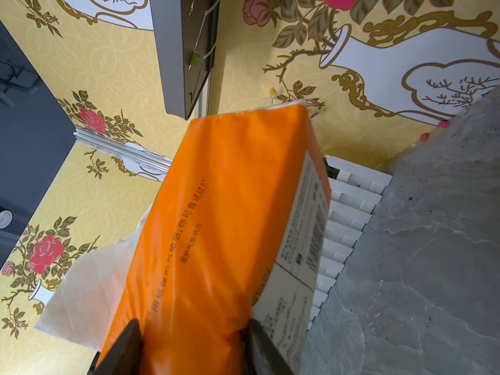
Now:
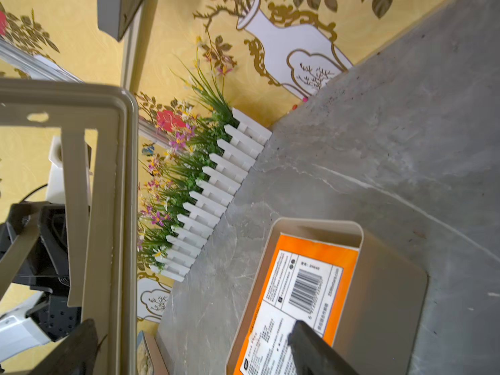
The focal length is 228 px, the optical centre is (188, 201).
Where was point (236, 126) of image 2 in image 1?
[335, 176]
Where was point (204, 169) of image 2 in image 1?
hidden
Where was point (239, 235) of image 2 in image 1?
[367, 331]
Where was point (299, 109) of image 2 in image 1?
[437, 138]
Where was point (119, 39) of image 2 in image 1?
[187, 117]
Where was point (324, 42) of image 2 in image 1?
[472, 42]
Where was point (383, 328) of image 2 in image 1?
out of view
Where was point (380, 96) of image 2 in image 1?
out of view
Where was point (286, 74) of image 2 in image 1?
[402, 99]
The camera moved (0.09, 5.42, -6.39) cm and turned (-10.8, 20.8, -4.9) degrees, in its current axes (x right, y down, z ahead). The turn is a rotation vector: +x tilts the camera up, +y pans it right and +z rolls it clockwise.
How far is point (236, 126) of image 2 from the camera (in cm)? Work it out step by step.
Same point in image 1: (335, 176)
Lens distortion: small, but non-square pixels can throw off triangulation
Depth by eye: about 58.4 cm
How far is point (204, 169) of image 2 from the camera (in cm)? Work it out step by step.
Same point in image 1: hidden, so can't triangulate
Depth by eye: about 60.4 cm
